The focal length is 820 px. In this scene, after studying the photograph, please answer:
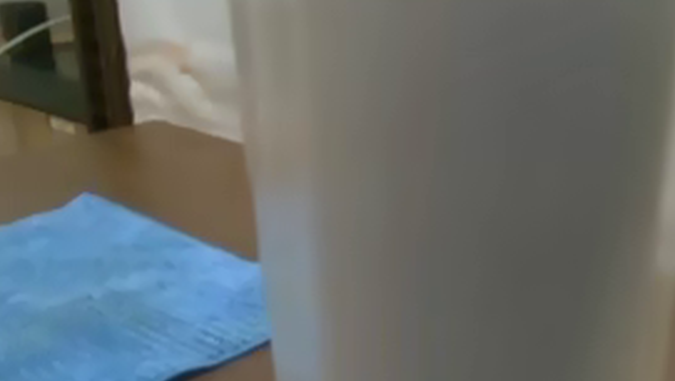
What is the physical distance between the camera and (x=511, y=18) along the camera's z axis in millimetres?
45

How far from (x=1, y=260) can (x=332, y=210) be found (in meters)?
0.58

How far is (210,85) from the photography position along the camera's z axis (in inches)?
33.90

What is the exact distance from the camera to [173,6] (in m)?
0.88

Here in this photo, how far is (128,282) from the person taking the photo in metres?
0.54

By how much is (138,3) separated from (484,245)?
917 millimetres

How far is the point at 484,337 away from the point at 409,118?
1.4cm

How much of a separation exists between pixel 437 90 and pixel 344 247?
0.01 metres

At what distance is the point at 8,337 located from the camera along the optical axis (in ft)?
1.57

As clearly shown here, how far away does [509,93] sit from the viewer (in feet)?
0.15

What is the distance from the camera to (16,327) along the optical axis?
0.49 meters

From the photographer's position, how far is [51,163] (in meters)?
0.80

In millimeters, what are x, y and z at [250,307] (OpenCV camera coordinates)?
(-50, 70, 492)

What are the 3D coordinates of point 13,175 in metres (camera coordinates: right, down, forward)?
(-0.283, -0.010, 0.776)

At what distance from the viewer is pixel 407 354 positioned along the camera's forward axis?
0.05m

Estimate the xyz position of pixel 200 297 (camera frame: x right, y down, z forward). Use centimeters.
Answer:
(-8.2, 6.6, 50.9)

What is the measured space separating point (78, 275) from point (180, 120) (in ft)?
1.25
